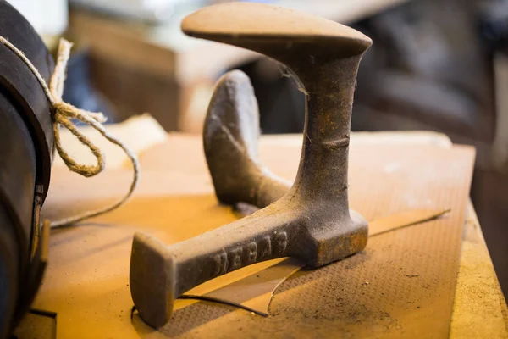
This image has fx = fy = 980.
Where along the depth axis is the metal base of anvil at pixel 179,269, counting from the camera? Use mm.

667

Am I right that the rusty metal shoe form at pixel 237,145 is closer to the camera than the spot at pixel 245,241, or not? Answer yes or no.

no

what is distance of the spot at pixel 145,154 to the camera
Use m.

0.987

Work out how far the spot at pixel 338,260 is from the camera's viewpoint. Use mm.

763

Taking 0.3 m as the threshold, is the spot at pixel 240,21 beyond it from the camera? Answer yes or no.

yes

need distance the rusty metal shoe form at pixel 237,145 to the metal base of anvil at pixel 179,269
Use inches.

8.0

